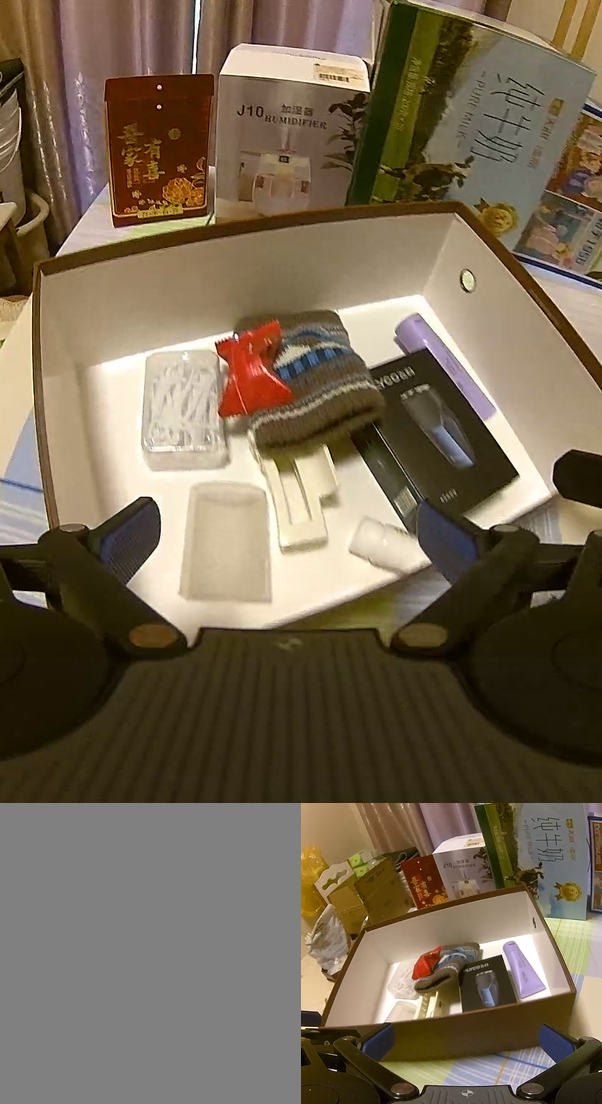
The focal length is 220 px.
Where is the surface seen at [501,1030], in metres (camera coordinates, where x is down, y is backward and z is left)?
(0.087, -0.236, -0.056)

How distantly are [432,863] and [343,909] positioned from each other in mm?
836

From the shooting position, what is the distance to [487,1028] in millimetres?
234

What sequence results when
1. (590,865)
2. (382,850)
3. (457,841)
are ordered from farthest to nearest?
1. (382,850)
2. (457,841)
3. (590,865)

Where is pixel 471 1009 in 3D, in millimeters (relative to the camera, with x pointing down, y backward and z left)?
(79, -303, -28)

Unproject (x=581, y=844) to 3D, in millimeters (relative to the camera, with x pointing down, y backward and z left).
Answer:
(-203, -314, -229)

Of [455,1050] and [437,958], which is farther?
[437,958]

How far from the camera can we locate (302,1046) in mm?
69

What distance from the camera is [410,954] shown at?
491 millimetres

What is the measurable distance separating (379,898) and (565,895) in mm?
1059

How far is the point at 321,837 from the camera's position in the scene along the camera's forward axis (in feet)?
4.436

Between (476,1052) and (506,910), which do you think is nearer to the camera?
(476,1052)

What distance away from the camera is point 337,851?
1505 millimetres

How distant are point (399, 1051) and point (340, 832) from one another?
1.866 meters

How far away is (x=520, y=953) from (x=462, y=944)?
12.3 cm

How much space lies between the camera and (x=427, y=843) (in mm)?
1450

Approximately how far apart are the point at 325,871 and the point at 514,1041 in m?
1.511

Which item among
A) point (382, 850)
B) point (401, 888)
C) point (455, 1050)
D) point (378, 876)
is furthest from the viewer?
point (382, 850)

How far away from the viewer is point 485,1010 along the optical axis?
0.209 meters

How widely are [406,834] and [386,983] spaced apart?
4.859 feet

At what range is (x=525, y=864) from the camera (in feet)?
1.311

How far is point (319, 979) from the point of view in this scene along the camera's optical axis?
1.141 m

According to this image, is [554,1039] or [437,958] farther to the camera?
[437,958]
